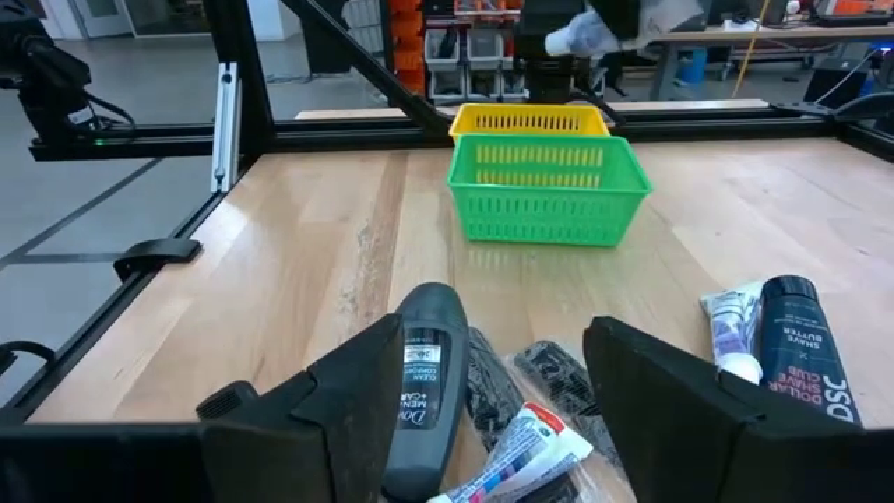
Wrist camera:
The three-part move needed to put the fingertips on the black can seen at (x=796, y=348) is 17.6 centimeters to the right, 7.7 centimeters down and 11.7 centimeters forward.
